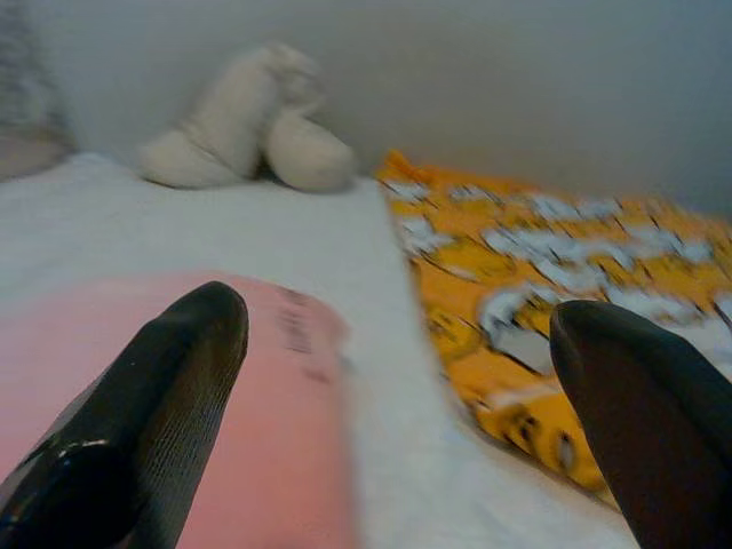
Input: How far into the scene is the point at [195, 337], counting from the camera, in cm?
Output: 7.6
Input: how much deeper in the frame is the point at [491, 342] than the point at [683, 388]
[cm]
Output: 41.9
Input: For the log: distance between the point at [207, 197] and the point at [419, 411], in cm?
Output: 67.9
Input: What is the depth value of the point at [207, 197], in cm?
Output: 91.8
Input: How far is the point at [241, 136] beyond the point at [419, 411] as seen from the camera, in cm?
Output: 59.1
